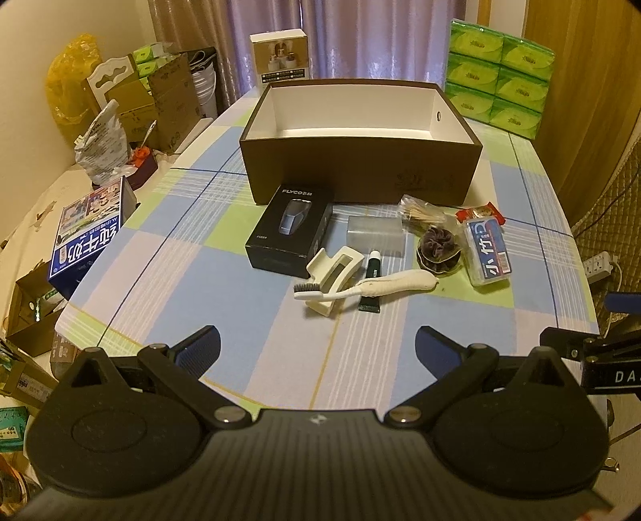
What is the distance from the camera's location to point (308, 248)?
13.61 inches

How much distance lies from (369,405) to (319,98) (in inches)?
21.51

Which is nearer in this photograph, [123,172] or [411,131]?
[411,131]

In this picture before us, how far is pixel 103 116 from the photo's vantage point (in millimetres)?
869

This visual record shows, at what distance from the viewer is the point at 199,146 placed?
60.1 cm

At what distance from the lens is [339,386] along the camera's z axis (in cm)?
28.5

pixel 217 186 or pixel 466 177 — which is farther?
pixel 217 186

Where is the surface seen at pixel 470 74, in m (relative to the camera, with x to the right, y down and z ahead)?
(0.370, -0.439, 0.557)

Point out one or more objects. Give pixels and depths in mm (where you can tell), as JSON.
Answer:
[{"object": "clear plastic case", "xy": [374, 235]}, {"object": "small dark green tube", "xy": [370, 304], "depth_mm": 341}, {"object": "red snack packet", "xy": [480, 212]}, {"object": "open brown box", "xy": [360, 168], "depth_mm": 403}, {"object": "toothpick bag", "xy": [424, 212], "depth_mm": 383}, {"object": "black shaver box", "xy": [290, 232], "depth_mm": 363}]

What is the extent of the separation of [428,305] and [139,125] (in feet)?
4.37

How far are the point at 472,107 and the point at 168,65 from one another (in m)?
1.25

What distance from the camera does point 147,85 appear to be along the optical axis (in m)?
0.96

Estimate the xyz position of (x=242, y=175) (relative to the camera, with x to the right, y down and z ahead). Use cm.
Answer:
(-13.7, -14.7, 52.2)

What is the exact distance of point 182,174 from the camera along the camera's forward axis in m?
0.54

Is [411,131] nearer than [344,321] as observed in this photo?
No

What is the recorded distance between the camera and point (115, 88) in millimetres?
920

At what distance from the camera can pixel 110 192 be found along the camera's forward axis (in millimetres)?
619

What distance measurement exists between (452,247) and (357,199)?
6.55 inches
